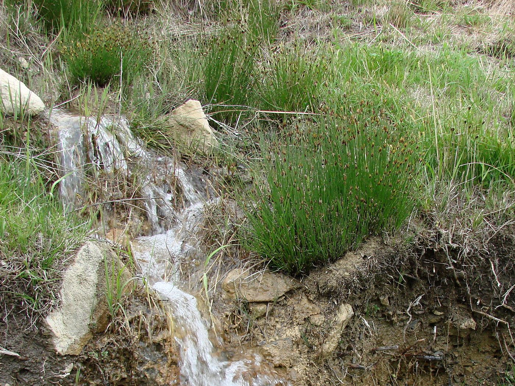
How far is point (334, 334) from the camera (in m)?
2.686
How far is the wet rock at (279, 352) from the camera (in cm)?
258.8
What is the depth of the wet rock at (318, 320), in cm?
267.6
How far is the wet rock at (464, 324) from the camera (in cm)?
306.4
